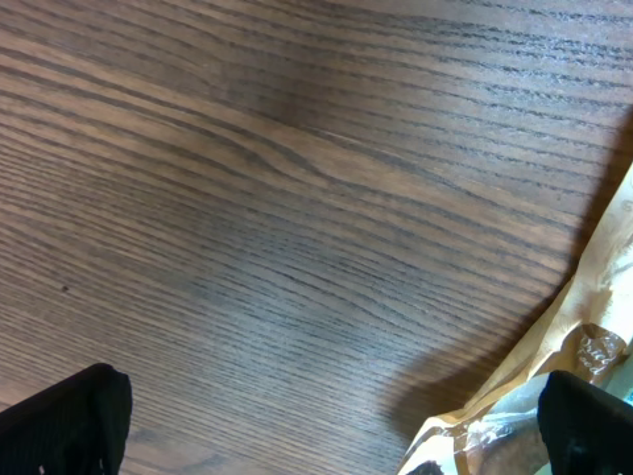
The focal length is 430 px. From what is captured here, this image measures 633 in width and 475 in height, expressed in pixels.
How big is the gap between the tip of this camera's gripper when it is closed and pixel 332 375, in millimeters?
92

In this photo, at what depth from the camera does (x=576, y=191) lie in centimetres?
14.2

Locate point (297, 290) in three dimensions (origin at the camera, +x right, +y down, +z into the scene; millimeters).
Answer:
(-7, 21, 172)

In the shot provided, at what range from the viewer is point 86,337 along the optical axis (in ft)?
0.648

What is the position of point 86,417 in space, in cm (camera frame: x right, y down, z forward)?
(-4.5, 3.5, 8.4)

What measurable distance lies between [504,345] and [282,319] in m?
0.089

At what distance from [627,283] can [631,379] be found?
0.098 ft

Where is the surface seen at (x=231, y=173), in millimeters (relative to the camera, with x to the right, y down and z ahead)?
(-31, -24, 159)

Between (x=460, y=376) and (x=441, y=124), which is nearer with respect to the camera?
(x=441, y=124)

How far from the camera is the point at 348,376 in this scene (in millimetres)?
182

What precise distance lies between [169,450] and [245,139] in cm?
16.2

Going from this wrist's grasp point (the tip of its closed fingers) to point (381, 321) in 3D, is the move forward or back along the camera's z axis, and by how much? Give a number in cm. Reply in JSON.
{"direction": "forward", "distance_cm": 7.5}

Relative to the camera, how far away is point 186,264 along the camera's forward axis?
0.577 feet

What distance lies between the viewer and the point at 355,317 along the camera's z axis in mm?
172

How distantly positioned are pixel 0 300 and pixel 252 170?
138 mm

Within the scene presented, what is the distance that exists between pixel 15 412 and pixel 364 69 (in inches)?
4.97

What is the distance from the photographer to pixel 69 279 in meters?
0.188

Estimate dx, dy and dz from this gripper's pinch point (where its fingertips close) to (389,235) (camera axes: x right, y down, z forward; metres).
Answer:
(0.025, -0.035, 0.063)

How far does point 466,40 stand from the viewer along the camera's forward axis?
132 mm

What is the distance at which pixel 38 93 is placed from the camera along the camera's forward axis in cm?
16.0

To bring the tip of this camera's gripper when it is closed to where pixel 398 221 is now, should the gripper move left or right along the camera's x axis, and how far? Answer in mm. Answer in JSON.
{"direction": "right", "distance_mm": 28}

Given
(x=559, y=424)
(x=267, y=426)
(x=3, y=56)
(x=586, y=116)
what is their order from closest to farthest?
(x=559, y=424) → (x=586, y=116) → (x=3, y=56) → (x=267, y=426)

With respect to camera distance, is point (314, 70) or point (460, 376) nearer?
point (314, 70)

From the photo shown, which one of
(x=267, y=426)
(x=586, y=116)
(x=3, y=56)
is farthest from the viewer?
(x=267, y=426)

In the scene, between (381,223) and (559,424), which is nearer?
(559,424)

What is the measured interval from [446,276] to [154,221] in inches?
4.54

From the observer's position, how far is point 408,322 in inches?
6.65
